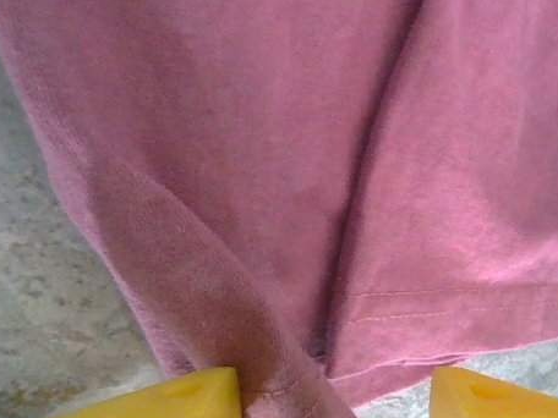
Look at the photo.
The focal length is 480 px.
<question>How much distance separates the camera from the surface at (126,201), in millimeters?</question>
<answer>Maybe 86mm.</answer>
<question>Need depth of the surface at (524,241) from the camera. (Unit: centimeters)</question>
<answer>The surface at (524,241) sits about 15.0cm away.</answer>
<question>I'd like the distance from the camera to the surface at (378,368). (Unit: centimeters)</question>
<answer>The camera is 13.1cm from the surface at (378,368).</answer>
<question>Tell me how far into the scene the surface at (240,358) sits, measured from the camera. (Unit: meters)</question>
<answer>It's 0.094m away.</answer>
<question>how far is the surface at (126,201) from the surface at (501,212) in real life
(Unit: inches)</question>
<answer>Around 4.3in.</answer>
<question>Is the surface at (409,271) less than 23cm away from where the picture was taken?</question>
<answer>yes</answer>
